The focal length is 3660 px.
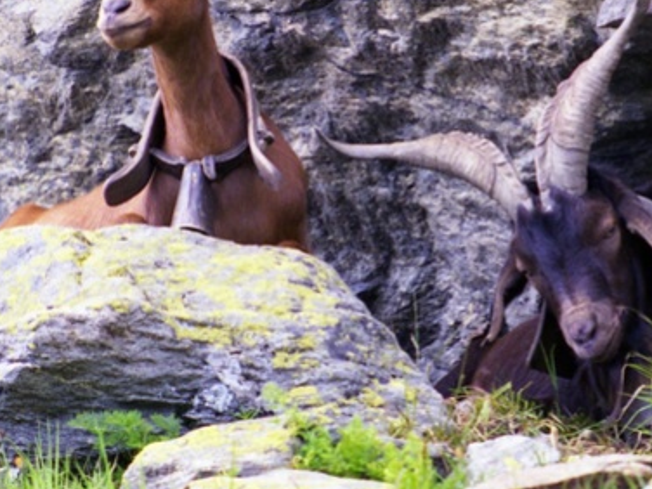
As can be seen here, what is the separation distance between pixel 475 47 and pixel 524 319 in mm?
1161

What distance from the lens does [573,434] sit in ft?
40.3

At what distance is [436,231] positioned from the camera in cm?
1596

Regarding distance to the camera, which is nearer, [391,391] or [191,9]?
[391,391]

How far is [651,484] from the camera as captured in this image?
886 centimetres

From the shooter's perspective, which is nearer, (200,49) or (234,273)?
(234,273)

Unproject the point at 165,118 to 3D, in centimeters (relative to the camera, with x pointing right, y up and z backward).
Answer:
(-65, 51, -1482)

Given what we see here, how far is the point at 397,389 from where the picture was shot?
36.9 ft

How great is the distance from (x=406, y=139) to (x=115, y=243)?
12.8ft

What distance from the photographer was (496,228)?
15.5m

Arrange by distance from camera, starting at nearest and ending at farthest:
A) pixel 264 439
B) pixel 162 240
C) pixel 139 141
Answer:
pixel 264 439 < pixel 162 240 < pixel 139 141

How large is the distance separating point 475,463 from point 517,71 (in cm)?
506

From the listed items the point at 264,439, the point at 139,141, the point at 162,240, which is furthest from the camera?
the point at 139,141

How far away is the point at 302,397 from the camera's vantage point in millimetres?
10841

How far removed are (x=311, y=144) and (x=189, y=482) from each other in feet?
21.6

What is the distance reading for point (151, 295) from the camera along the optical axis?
11.4 m

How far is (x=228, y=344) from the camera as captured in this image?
11.2 meters

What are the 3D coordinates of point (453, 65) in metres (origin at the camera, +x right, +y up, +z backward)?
(0.53, 0.75, -15.24)

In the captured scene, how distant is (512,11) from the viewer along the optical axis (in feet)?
48.5

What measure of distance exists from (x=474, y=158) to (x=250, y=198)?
1106 millimetres

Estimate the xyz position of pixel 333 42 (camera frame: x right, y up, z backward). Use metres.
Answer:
(0.03, 0.86, -15.66)

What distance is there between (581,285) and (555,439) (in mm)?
1448

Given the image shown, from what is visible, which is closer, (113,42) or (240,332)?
(240,332)
